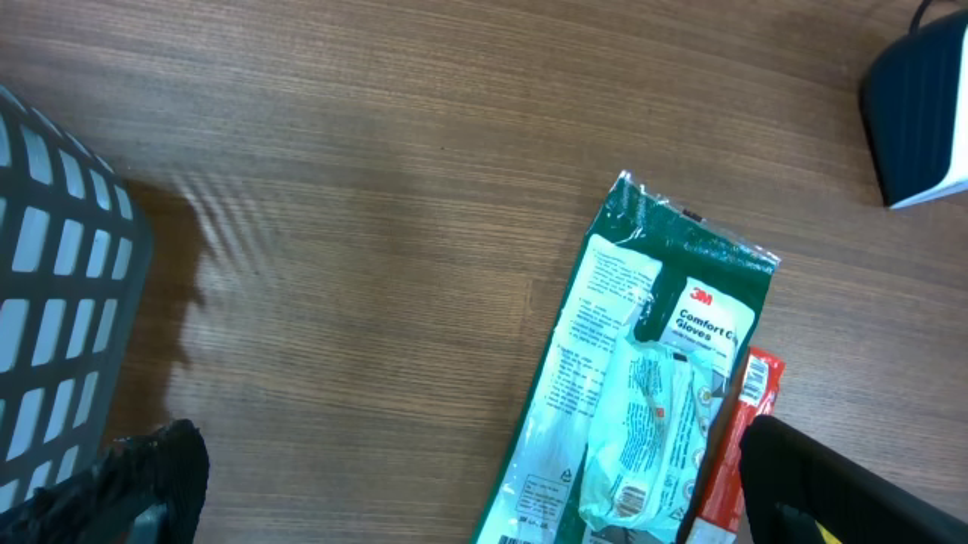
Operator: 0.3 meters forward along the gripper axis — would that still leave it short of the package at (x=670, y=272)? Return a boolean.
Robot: False
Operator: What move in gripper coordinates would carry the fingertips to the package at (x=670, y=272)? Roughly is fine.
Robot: Right 12 centimeters; down 7 centimeters; forward 22 centimeters
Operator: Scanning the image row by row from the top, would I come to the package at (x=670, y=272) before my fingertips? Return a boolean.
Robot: True
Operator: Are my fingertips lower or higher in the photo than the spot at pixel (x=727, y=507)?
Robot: Higher
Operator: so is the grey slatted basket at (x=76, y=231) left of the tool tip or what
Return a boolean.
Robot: True
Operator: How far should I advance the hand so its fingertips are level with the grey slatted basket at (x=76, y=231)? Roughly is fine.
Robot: ~12 centimeters
